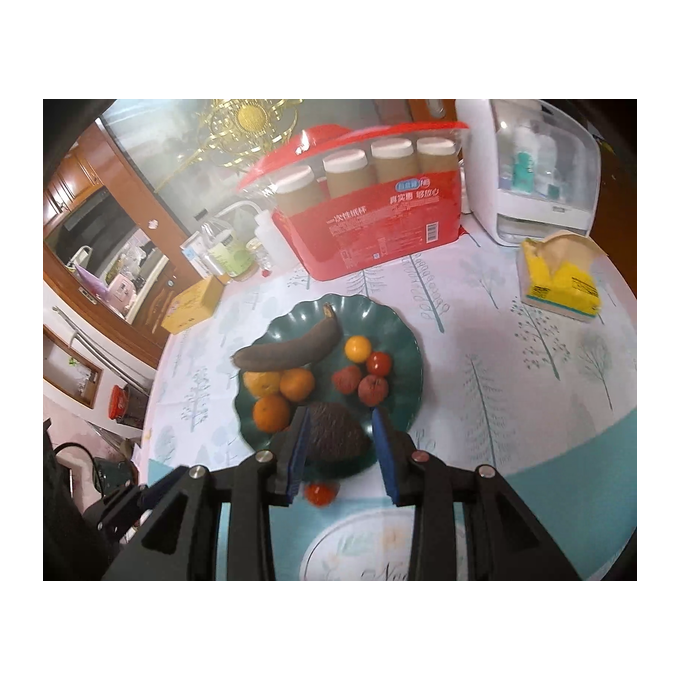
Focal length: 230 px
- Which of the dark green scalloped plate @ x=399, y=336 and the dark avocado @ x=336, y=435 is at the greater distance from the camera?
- The dark green scalloped plate.
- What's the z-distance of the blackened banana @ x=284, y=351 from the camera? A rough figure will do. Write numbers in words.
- Twenty-four centimetres.
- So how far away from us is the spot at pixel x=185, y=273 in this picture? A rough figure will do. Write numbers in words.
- Fifty-five centimetres.
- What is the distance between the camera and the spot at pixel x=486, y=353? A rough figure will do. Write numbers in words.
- Twenty-three centimetres.
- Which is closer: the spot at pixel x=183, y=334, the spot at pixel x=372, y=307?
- The spot at pixel x=372, y=307.
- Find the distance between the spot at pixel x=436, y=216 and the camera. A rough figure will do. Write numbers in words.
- Twenty-seven centimetres.
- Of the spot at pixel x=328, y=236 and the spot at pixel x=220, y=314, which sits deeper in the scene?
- The spot at pixel x=220, y=314.
